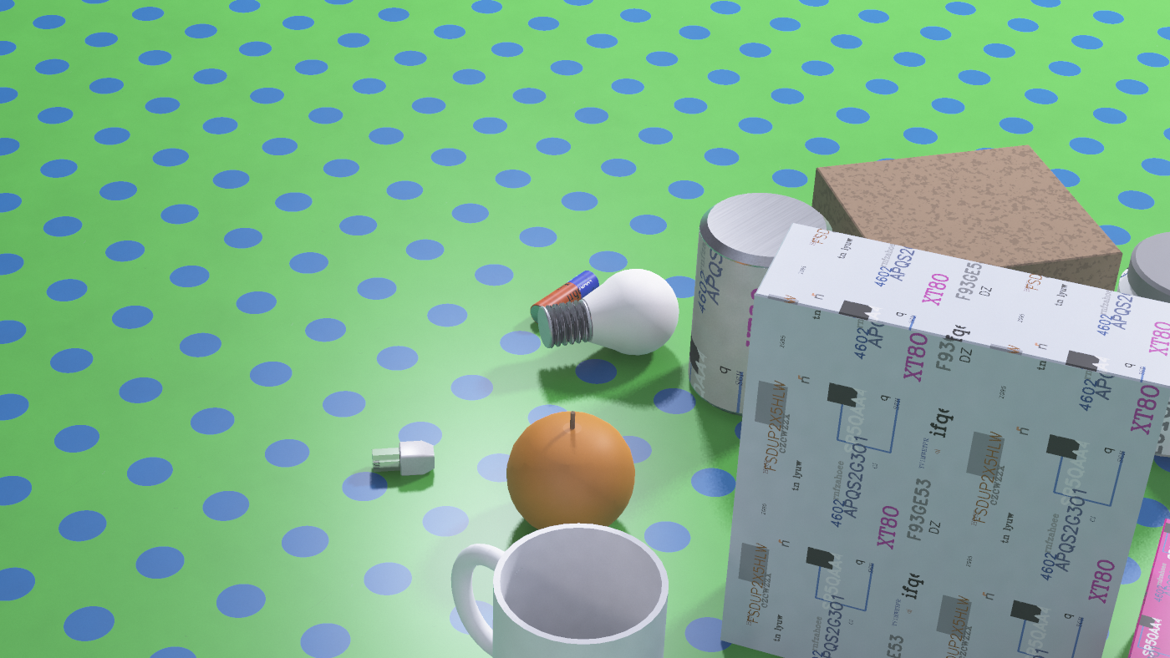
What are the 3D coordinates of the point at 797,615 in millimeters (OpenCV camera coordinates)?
(102, 138, 923)

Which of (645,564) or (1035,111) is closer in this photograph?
(645,564)

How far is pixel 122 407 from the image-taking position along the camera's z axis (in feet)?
3.570

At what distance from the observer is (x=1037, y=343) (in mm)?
806

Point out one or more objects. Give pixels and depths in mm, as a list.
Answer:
- bulb [615,315]: 1112 mm
- battery [568,292]: 1172 mm

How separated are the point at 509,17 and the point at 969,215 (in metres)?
0.486

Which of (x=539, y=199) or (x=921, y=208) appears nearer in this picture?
(x=921, y=208)

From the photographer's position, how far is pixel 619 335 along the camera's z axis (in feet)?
3.660

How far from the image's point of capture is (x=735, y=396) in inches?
42.80

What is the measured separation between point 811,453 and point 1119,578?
0.475 ft

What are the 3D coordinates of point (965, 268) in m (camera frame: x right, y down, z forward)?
(0.169, -0.027, 0.851)

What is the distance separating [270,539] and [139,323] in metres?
0.217

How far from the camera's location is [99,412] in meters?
1.083

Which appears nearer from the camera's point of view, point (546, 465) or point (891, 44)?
point (546, 465)

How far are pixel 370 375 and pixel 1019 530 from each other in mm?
421

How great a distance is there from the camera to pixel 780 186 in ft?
4.287

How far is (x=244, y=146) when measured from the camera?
132.9cm

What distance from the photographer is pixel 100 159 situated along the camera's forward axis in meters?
1.308
